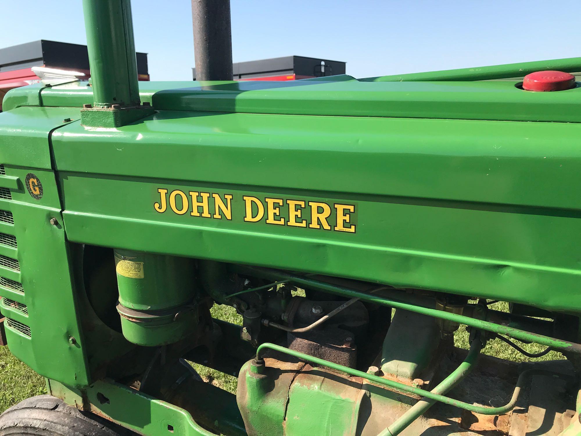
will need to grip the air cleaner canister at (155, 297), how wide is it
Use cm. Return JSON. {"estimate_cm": 18.8}
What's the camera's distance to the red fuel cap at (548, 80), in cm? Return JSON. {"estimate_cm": 127.4}
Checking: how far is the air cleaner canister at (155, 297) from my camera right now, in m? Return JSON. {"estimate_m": 1.552}
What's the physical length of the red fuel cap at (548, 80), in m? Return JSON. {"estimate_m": 0.101}
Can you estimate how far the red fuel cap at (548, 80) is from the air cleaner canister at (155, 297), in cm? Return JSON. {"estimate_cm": 96.6}
